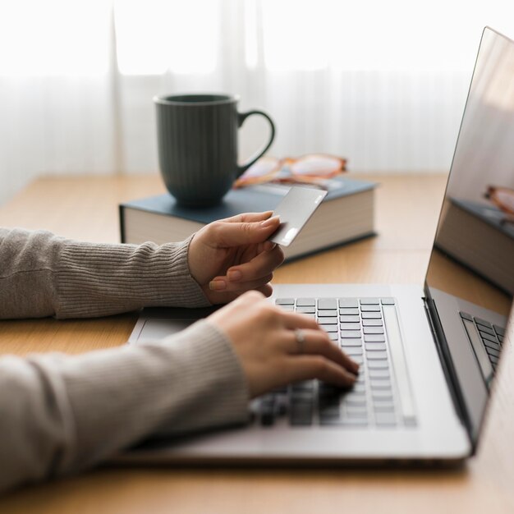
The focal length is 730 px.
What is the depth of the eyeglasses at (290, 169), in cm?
118.6
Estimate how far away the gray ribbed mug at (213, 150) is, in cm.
104.3
